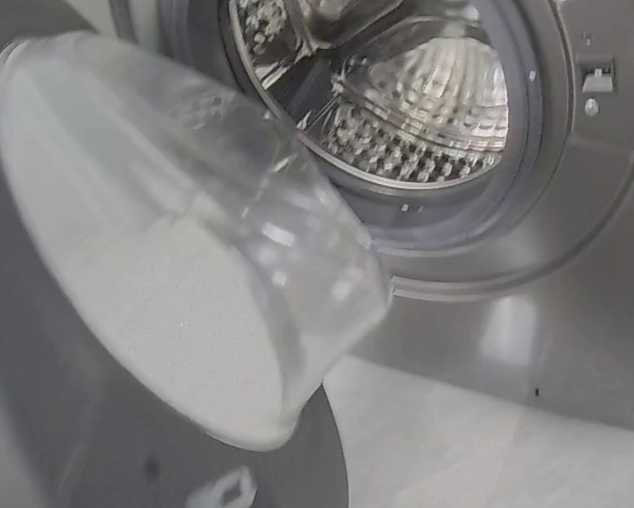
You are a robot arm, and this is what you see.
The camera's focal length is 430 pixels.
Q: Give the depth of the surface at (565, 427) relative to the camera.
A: The range from the camera to the surface at (565, 427) is 484 millimetres.
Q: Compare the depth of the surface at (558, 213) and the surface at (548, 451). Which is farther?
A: Comparing the surface at (548, 451) and the surface at (558, 213), the more distant object is the surface at (548, 451).
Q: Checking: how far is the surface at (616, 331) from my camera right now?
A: The surface at (616, 331) sits 323 millimetres from the camera.
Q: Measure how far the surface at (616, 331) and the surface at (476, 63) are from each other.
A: The surface at (616, 331) and the surface at (476, 63) are 383 millimetres apart.
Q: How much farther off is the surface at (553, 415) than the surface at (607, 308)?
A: The range offset of the surface at (553, 415) beyond the surface at (607, 308) is 191 millimetres.
